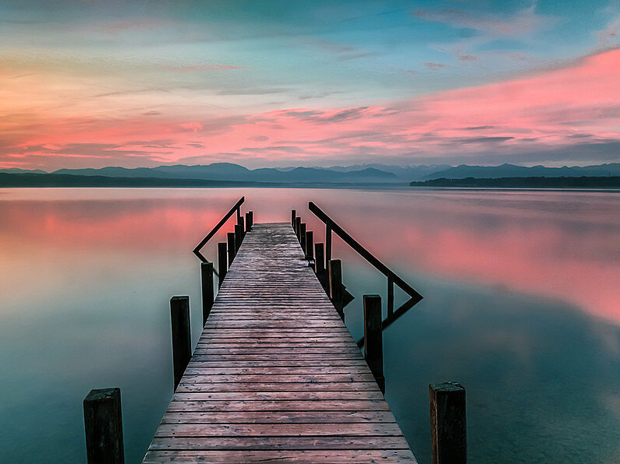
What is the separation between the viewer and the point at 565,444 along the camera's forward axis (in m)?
7.24

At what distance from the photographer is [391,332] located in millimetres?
12769

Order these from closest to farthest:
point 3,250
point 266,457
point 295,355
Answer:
point 266,457
point 295,355
point 3,250

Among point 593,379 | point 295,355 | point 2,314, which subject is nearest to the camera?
point 295,355

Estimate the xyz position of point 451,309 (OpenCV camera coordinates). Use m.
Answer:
(4.60, 2.54, 15.28)

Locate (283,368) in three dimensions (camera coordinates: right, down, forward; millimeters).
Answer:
(-342, 1721, 5684)

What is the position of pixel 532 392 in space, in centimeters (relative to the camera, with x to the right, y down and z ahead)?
(424, 309, 909)

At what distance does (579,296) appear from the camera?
17.4 m

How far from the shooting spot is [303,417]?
4.48m

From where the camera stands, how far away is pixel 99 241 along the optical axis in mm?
30412

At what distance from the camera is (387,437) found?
4216mm

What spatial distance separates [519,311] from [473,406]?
7.64 m

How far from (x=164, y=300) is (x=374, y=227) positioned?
26556mm

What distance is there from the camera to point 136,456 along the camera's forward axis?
705 centimetres

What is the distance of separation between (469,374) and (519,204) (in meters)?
71.5

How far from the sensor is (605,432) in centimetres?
770

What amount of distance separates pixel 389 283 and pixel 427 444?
5905 millimetres

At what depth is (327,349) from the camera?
638cm

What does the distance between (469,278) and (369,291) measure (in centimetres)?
526

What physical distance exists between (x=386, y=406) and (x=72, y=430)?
5758mm

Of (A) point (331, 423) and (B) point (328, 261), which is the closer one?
(A) point (331, 423)

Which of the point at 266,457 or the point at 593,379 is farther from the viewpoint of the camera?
the point at 593,379

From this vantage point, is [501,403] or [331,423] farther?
[501,403]
